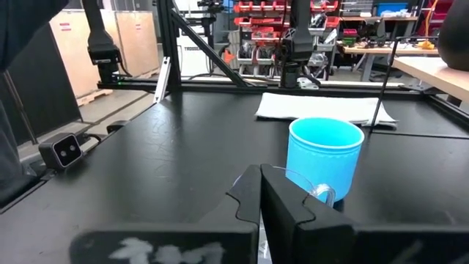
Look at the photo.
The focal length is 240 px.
(1) Is the width of the light-blue cup above 20 cm?
Solution: no
(2) Tell me: the cloth at x=281, y=106 or the handle at x=323, y=188, which is nearer the camera?
Solution: the handle
(3) distance from the light-blue cup at x=326, y=138 to the cloth at x=281, y=106? Round it.
Solution: 29 cm
